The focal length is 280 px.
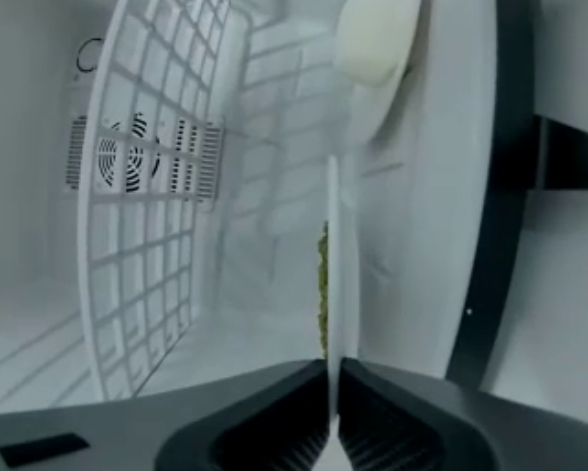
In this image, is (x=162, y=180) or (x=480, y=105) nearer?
(x=480, y=105)

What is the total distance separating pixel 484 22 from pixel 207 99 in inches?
10.00

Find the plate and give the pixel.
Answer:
(336, 244)

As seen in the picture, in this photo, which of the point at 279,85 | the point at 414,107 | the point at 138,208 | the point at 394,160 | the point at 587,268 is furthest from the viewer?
the point at 279,85

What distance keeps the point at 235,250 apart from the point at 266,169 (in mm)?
94

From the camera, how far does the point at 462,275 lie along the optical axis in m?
0.091

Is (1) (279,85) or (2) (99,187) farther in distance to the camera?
(1) (279,85)

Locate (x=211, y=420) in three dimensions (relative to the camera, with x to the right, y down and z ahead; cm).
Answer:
(-2.2, 4.7, 6.4)

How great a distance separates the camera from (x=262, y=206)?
11.82 inches

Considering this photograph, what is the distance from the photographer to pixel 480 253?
0.088 metres

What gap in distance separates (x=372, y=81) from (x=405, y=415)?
181 millimetres

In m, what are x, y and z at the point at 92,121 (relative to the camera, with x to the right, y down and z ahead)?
(-0.106, -0.057, 0.126)

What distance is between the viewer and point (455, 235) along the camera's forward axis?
0.302ft

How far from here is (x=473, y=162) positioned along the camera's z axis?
0.085 meters

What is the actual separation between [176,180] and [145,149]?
0.055 metres

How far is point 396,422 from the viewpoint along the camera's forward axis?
6.7cm

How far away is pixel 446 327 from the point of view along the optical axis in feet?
0.312

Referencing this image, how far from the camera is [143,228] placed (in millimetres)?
196
